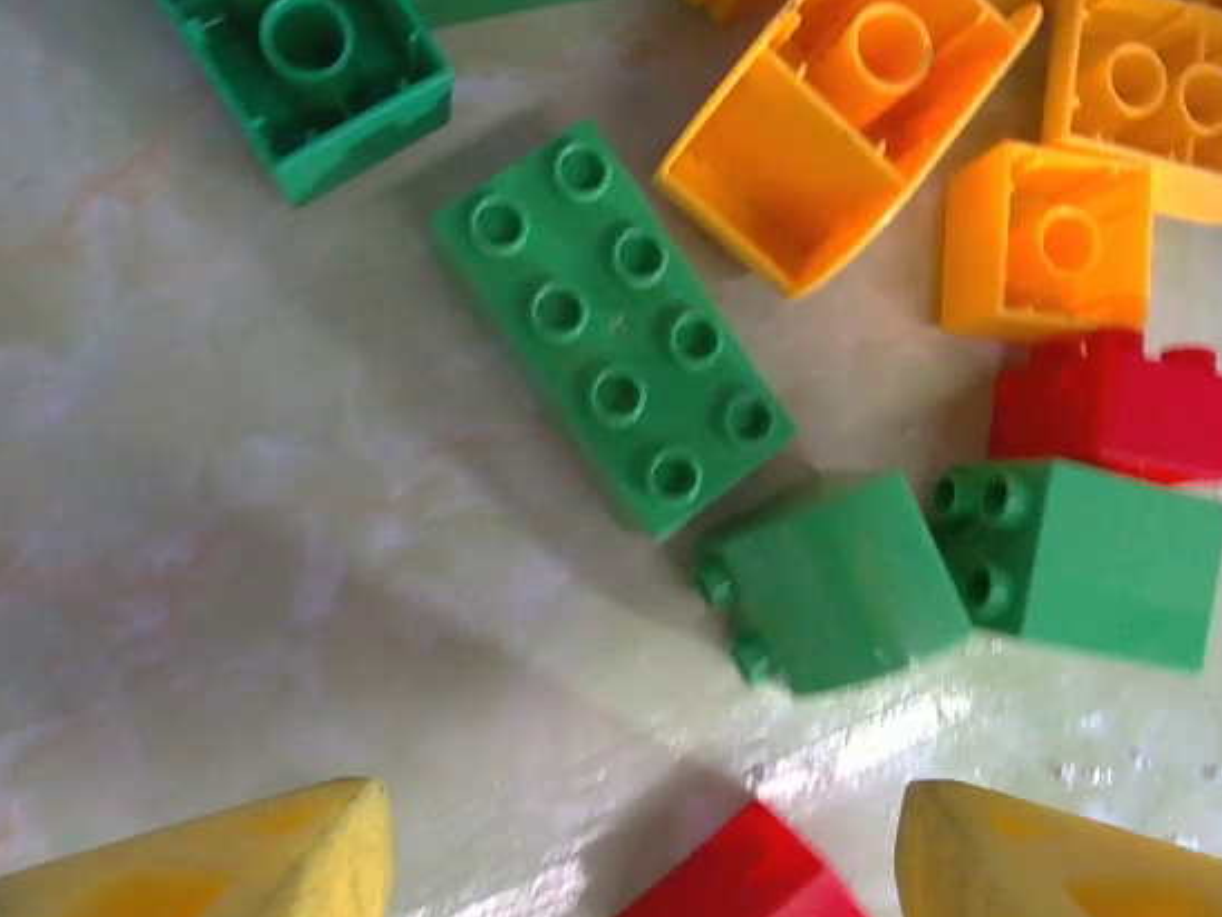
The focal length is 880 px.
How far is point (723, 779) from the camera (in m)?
0.168
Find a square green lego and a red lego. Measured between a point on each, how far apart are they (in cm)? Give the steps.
Square green lego: at (1067, 552), depth ≈ 14.7 cm
Red lego: at (1160, 418), depth ≈ 15.2 cm
Gap across the image ≈ 3.0 cm
Depth gap = 15.2 - 14.7 = 0.5 cm
Straight-line distance = √(gap across the image² + depth gap²) = √(3.0² + 0.5²) = 3.0 cm
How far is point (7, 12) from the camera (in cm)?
14.1
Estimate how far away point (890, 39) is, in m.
0.132
